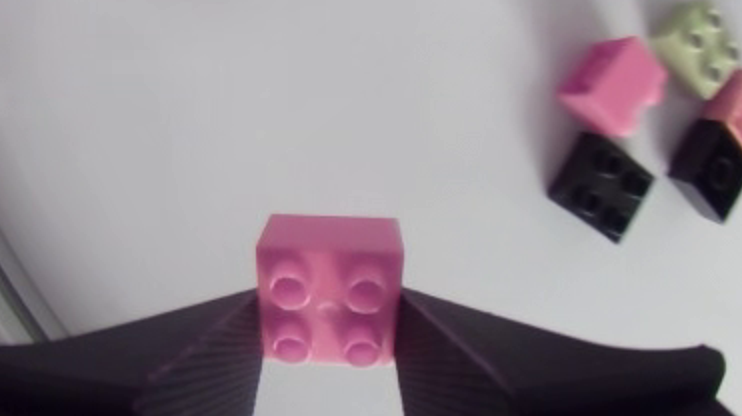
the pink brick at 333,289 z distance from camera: 9.4cm.
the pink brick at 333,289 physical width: 3.1cm.
